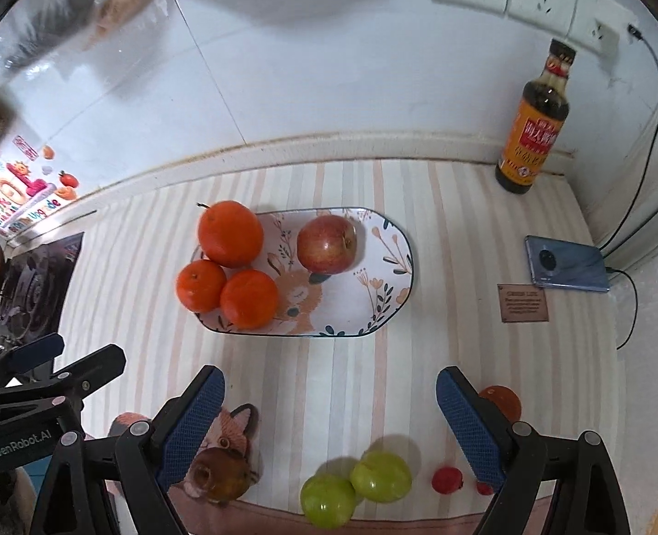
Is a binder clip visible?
Nope

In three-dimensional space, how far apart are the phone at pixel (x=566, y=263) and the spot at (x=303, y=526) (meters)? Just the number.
0.474

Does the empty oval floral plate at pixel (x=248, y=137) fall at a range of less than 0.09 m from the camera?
No empty oval floral plate in view

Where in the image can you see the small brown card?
(x=523, y=304)

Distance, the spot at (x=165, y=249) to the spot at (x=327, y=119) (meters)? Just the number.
0.319

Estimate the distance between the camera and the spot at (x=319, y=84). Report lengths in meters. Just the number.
0.312

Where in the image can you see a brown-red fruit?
(x=221, y=480)

